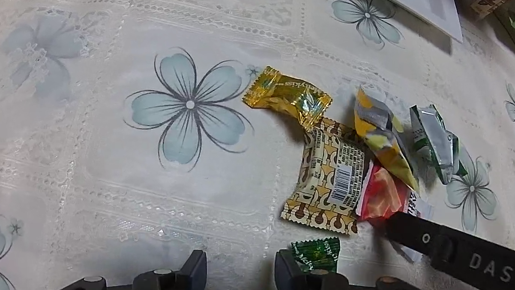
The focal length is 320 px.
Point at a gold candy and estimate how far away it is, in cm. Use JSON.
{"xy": [286, 95], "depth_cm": 19.0}
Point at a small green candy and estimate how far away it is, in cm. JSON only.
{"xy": [316, 253], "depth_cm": 17.7}
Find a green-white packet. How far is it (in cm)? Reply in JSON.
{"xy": [433, 142], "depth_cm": 20.4}
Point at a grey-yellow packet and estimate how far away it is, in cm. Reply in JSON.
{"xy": [383, 136], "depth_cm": 19.5}
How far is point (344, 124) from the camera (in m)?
0.203
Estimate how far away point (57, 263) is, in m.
0.164
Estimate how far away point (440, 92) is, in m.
0.249
